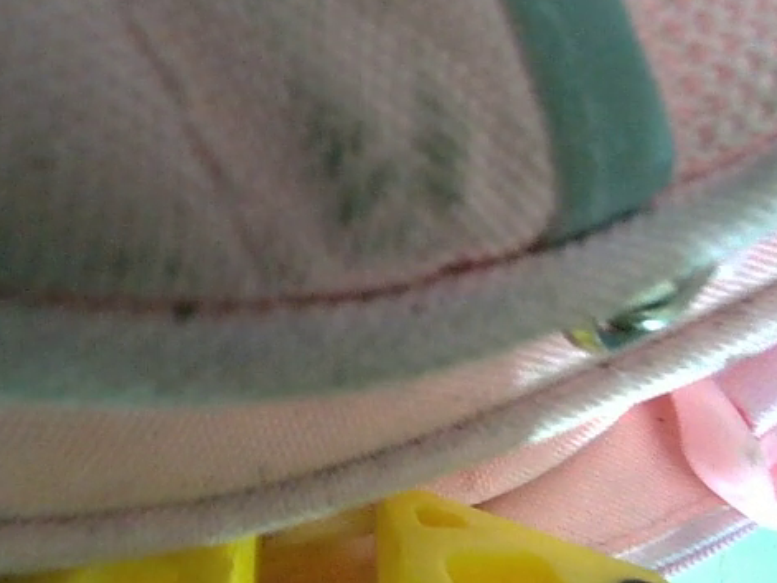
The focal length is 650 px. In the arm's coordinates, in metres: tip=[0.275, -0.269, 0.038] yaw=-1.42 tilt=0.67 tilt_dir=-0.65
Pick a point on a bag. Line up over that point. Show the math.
Bag: at (205, 208)
Spot straight below the gripper: (313, 519)
Gap right in the picture ≈ -0.027 m
Gap up in the picture ≈ 0.041 m
Picture right, in the arm's axes = (cos(yaw), sin(yaw)) = (cos(-1.42), sin(-1.42)) = (0.150, -0.989)
Picture up, in the arm's axes = (-sin(yaw), cos(yaw)) = (0.989, 0.150)
Move = gap right * picture right + gap up * picture up = -0.027 * (0.150, -0.989) + 0.041 * (0.989, 0.150) = (0.036, 0.033) m
Target = tip + move = (0.275, -0.269) + (0.036, 0.033) = (0.311, -0.236) m
Length of the move = sqrt(0.036^2 + 0.033^2) = 0.049 m
Already lined up (within 0.02 m)? 0.049 >= 0.02, so no
